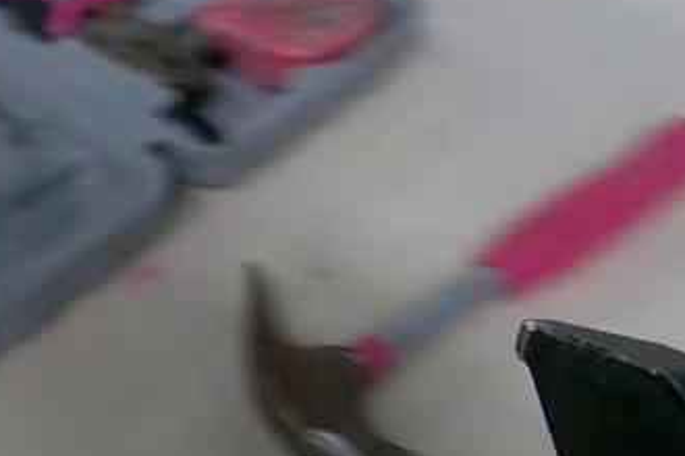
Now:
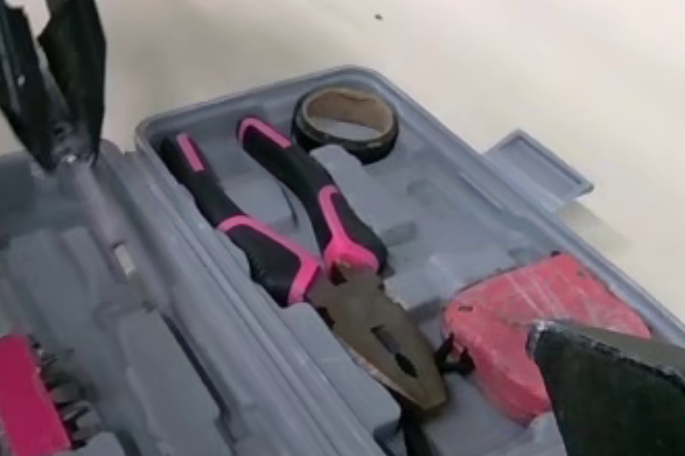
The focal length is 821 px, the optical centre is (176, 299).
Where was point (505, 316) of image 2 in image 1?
[251, 6]
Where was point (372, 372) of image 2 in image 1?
[140, 74]
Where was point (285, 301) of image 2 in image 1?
[48, 40]
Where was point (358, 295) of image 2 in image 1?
[114, 22]
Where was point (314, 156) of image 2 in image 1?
out of view
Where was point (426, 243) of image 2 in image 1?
out of view
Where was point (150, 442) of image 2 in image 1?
out of view
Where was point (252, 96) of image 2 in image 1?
out of view
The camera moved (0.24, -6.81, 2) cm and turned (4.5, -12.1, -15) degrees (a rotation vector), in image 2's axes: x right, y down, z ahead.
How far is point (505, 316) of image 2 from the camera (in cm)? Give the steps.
Same point in image 1: (251, 6)
Lens distortion: small
With the camera's turn undone = (251, 6) rotated by (-4.5, 12.1, 15) degrees = (495, 116)
Disparity in y = 116 − 316 = -200 px
Pixels from centre = 116 − 299 = -183 px
Depth = (focal length × move down − pixels from centre × move ahead) / disparity = (821 × (-6.81) − (-183) × 2) / (-200) = (-5591.01 − (-366)) / (-200) = -5225.01 / (-200) = 26.1 cm
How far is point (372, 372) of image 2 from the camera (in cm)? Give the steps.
Same point in image 1: (140, 74)
Lens distortion: small
With the camera's turn undone = (140, 74) rotated by (-4.5, 12.1, 15) degrees = (364, 159)
Disparity in y = 159 − 372 = -213 px
Pixels from centre = 159 − 299 = -140 px
Depth = (focal length × move down − pixels from centre × move ahead) / disparity = (821 × (-6.81) − (-140) × 2) / (-213) = (-5591.01 − (-280)) / (-213) = -5311.01 / (-213) = 24.9 cm
